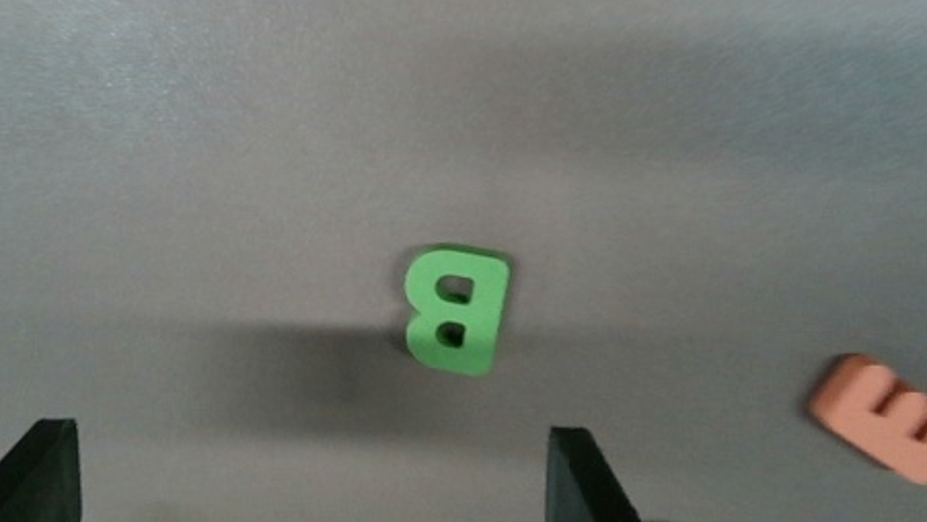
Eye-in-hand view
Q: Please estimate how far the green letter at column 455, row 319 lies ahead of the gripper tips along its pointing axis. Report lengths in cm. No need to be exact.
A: 4
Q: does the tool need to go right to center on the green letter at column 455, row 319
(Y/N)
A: Y
